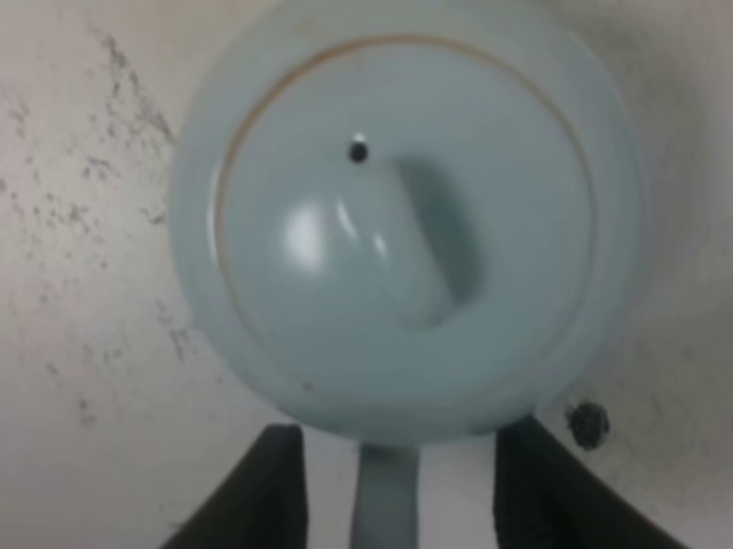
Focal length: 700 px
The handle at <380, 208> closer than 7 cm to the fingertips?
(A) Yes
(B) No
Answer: (A) Yes
